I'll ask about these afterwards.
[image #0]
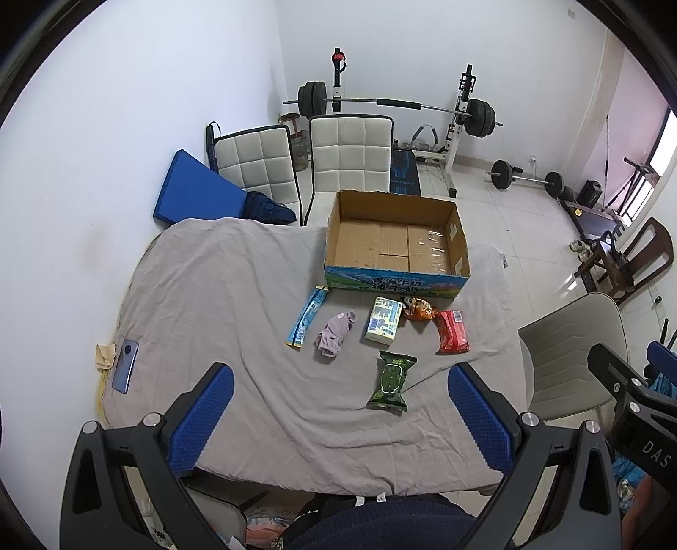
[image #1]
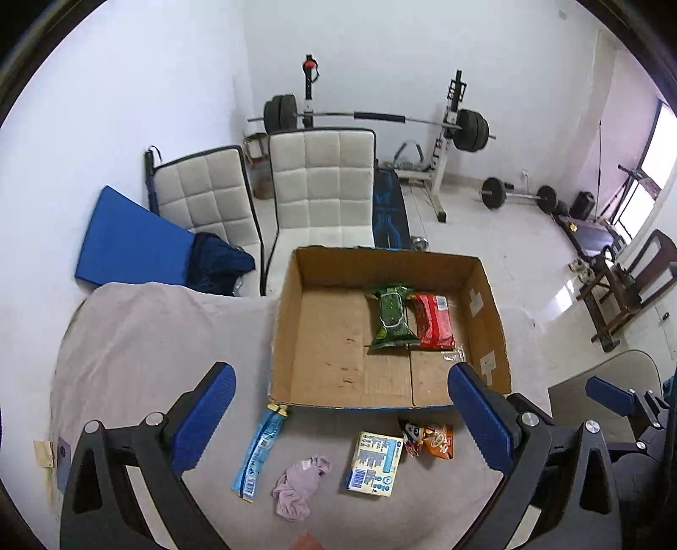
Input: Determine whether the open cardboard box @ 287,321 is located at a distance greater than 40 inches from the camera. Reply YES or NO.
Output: NO
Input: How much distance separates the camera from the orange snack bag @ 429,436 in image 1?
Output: 12.1 inches
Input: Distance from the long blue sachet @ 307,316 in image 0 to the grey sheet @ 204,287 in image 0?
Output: 11.6 inches
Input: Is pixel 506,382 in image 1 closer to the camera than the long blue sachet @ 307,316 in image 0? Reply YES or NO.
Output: YES
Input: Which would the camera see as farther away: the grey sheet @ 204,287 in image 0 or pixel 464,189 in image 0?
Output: Pixel 464,189 in image 0
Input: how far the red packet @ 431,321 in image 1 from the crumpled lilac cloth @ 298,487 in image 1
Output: 13.1 inches
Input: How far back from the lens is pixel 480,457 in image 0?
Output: 15.7 inches
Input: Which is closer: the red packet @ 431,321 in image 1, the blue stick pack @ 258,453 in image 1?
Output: The blue stick pack
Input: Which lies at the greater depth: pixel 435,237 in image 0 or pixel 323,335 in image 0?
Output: Pixel 435,237 in image 0
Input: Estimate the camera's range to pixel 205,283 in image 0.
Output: 24.6 inches
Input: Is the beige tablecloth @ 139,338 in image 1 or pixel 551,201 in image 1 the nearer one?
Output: The beige tablecloth @ 139,338 in image 1
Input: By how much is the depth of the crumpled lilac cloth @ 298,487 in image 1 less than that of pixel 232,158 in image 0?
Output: 28.4 inches
